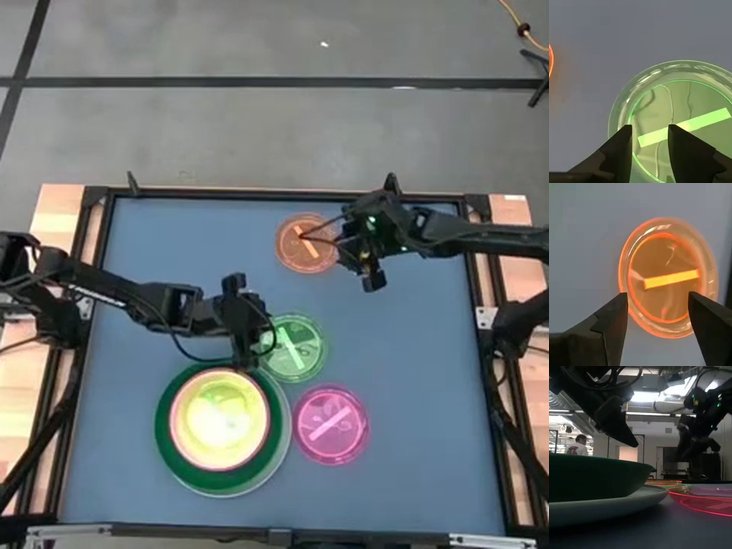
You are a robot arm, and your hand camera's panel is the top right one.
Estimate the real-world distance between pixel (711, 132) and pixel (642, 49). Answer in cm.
Around 14.1 cm
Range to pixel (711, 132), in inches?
Around 8.1 in
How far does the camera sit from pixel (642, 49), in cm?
Around 27.6 cm
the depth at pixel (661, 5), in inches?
Around 12.6 in
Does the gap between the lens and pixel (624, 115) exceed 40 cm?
No
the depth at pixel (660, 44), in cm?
Around 27.7 cm
